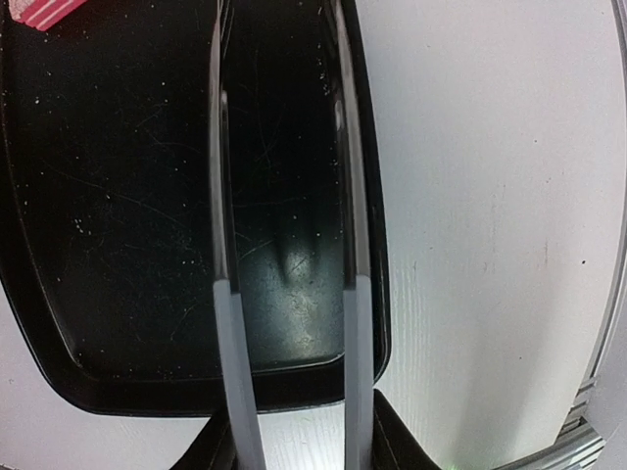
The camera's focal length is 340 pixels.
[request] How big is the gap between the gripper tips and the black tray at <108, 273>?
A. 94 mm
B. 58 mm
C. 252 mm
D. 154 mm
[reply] D. 154 mm
